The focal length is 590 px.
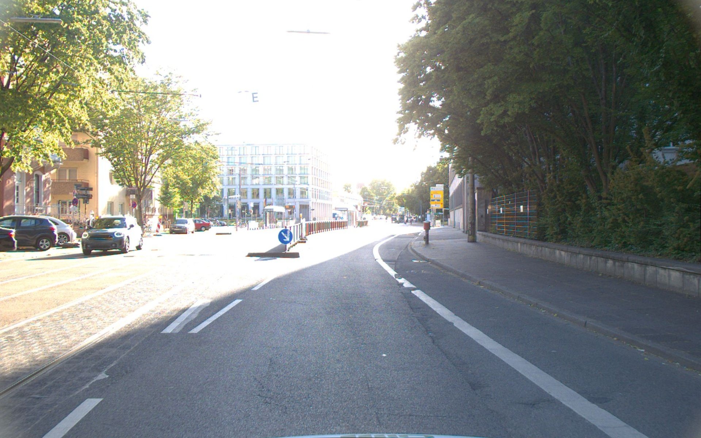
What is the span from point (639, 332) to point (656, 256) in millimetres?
6400

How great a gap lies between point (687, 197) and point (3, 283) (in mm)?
16717

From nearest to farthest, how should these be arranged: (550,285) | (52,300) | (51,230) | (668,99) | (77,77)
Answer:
(52,300) < (668,99) < (550,285) < (77,77) < (51,230)

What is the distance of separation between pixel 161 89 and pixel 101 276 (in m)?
34.5

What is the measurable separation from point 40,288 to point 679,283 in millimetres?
13444

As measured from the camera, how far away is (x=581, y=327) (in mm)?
8828

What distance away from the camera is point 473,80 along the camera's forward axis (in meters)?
15.8

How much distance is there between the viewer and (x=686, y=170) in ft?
47.5

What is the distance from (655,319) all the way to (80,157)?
166 feet

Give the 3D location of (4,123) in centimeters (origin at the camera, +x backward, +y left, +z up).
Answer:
(-2157, 1288, 321)

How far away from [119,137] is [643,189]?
45398 millimetres

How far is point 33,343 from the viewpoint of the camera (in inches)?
282

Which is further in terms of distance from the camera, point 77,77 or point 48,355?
point 77,77

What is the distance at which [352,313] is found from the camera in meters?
9.70

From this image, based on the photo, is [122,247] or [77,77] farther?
[122,247]

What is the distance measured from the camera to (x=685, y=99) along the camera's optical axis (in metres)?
11.3

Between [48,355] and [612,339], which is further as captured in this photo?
[612,339]

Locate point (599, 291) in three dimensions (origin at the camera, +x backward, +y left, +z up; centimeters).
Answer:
(-1198, -493, -147)

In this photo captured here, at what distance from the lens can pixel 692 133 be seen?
467 inches

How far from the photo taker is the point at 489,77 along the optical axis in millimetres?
15848

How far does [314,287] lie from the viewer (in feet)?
43.1

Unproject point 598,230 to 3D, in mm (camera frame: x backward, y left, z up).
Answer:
(-17964, -7378, -425)

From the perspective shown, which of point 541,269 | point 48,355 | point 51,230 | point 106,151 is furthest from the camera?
point 106,151
